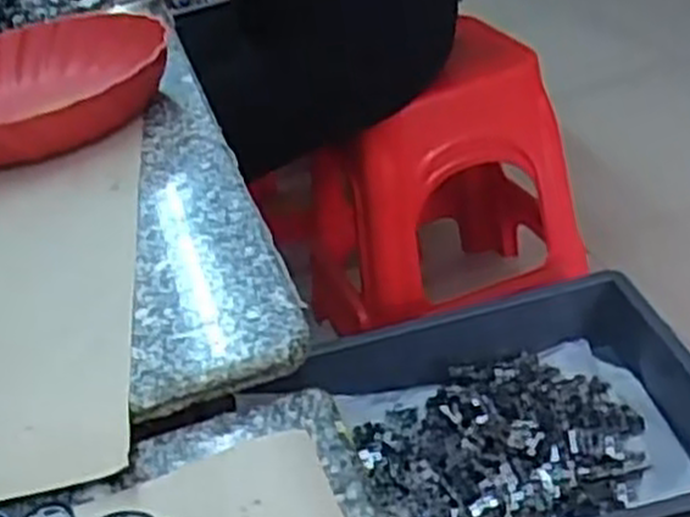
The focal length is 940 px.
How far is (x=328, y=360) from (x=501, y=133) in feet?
1.31

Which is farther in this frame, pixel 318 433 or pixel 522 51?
pixel 522 51

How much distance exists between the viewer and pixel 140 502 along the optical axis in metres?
0.43

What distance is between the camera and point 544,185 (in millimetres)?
1481

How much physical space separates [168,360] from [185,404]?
28 millimetres

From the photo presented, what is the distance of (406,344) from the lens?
1.27 metres

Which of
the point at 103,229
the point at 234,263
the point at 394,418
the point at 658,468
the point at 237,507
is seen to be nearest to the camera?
the point at 237,507

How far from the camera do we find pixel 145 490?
17.48 inches

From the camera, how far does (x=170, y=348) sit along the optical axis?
1.669 ft

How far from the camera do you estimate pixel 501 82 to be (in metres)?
1.25

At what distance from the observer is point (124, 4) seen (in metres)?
1.09

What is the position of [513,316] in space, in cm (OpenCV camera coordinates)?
(22.9, 7.9, 128.8)

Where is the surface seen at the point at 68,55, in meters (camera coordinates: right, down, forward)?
(-0.255, -0.188, 0.866)

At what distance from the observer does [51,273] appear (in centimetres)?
66.1

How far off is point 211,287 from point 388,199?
2.724 feet

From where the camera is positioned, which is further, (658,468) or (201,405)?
(658,468)

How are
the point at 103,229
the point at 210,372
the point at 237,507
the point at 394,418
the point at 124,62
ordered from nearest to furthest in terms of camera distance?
the point at 237,507
the point at 210,372
the point at 103,229
the point at 124,62
the point at 394,418

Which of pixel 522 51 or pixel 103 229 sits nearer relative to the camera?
pixel 103 229

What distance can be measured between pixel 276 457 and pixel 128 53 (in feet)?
1.60

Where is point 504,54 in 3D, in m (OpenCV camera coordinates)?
(0.207, -0.266, 1.240)

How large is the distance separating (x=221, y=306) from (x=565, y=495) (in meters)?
0.71

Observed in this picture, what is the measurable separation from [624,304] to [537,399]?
0.19 m

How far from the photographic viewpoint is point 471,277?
69.15 inches
